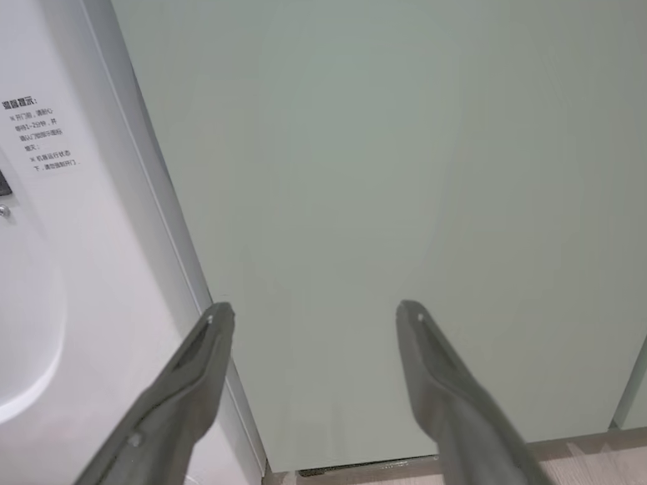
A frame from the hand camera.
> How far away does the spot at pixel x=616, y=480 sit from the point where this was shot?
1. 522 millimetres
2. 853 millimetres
1
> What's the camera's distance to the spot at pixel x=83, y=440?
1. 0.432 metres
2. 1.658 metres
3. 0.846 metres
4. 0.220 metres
1
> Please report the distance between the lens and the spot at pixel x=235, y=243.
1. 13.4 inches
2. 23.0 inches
1
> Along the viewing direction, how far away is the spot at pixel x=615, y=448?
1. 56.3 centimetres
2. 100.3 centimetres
1
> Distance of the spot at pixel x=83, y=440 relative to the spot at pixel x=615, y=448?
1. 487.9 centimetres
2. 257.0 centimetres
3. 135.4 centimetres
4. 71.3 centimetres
4
